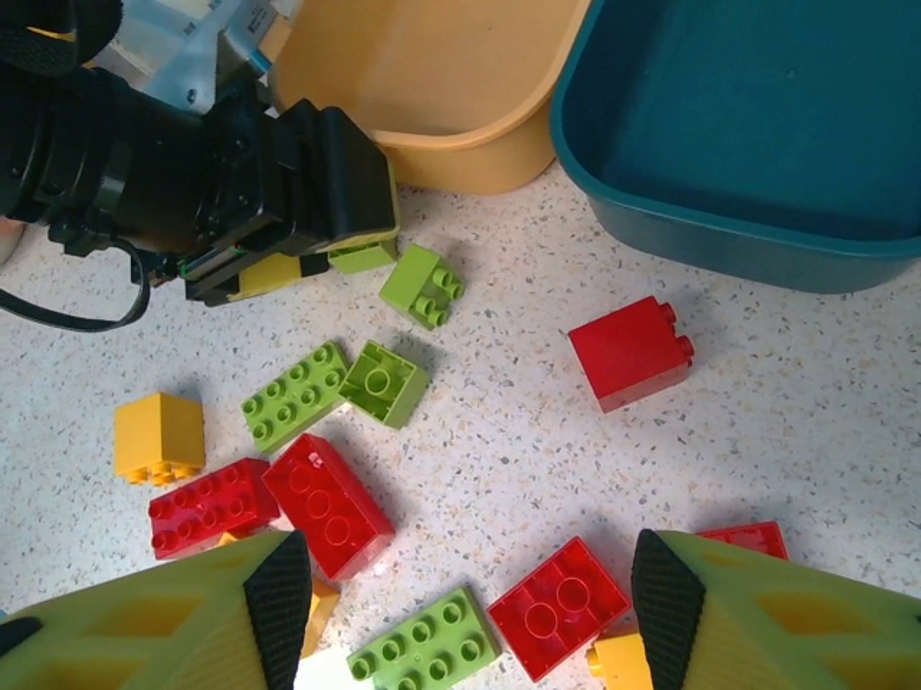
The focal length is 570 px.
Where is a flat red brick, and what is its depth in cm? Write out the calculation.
Location: (554, 611)
Endpoints: (509, 647), (606, 570)
Size in the image = √((606 − 509)² + (647 − 570)²) = 124 px
True size ≈ 4.8 cm
Depth = focal length × true size ÷ size in the image = 570 × 4.8 ÷ 124 = 22.1 cm
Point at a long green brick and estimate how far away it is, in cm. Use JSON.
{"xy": [425, 654], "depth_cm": 23.8}
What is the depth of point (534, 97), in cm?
23.6
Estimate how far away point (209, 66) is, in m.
0.239
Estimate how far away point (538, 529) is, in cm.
24.8
